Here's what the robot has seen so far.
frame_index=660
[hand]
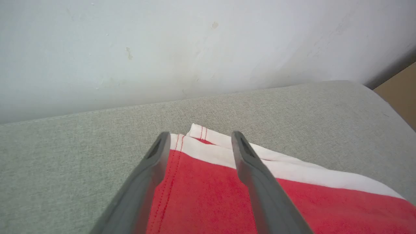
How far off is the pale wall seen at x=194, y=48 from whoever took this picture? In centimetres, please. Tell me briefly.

Depth: 25.6 cm.

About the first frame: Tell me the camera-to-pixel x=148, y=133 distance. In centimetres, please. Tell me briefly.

Around 15.8 cm.

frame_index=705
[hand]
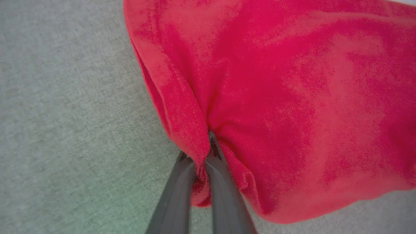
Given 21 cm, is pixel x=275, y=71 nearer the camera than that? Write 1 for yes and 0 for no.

1

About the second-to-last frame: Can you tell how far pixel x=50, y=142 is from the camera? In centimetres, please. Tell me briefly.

About 12.9 cm.

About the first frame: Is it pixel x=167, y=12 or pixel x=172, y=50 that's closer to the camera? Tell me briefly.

Pretty sure it's pixel x=167, y=12.

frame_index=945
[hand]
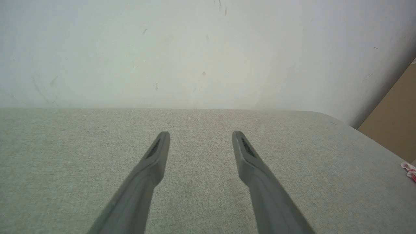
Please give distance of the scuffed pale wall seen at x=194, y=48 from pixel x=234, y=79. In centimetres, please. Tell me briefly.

roughly 14.7 cm

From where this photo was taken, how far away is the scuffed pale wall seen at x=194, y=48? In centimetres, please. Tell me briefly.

Somewhere near 39.8 cm.

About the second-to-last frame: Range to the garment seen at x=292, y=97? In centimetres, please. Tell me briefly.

Depth: 10.8 cm.

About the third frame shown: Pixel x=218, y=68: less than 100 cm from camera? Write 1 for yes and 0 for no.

1

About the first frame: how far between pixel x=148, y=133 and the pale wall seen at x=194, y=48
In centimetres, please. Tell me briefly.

They're about 16.8 cm apart.

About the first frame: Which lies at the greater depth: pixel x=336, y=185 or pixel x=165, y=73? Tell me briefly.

Pixel x=165, y=73 is more distant.

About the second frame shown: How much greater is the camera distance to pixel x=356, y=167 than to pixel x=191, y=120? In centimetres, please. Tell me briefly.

The gap is 3.0 cm.

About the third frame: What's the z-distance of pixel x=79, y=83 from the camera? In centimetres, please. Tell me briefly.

Roughly 36.8 cm.

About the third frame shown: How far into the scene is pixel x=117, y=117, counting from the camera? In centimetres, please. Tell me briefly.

25.7 cm, roughly.

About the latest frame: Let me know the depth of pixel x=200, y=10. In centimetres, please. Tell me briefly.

That's 35.3 cm.

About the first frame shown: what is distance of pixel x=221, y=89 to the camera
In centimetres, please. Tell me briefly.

36.5 cm, roughly.

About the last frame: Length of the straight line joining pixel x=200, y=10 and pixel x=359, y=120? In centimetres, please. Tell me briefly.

It comes to 100.0 cm.

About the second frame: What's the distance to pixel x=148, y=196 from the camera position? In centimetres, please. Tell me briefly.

About 9.2 cm from the camera.

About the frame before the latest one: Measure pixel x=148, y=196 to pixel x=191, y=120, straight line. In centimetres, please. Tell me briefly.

Best guess: 5.1 cm.

